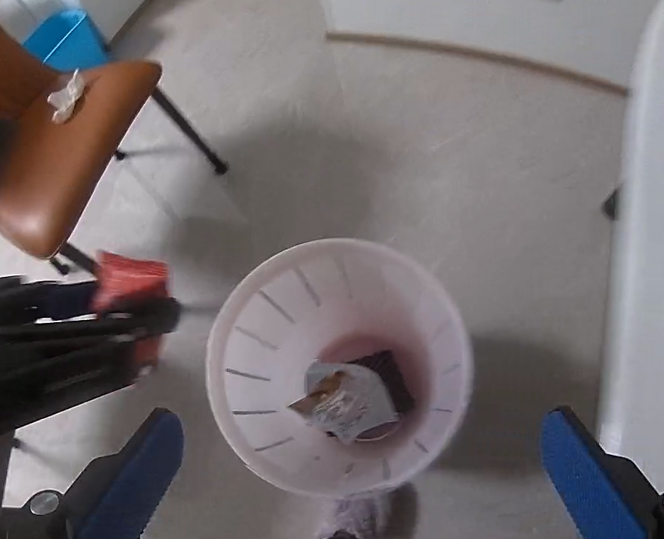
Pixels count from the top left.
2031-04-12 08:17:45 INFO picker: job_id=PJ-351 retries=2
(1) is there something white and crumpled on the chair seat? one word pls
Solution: Yes
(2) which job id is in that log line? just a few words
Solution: Job id PJ-351
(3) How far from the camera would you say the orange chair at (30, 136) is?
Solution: 0.754 m
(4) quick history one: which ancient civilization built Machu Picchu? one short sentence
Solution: The Inca built Machu Picchu.
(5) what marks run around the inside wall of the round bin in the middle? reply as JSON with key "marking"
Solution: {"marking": "short dark lines"}
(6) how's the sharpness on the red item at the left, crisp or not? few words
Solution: Not crisp, rather blurry
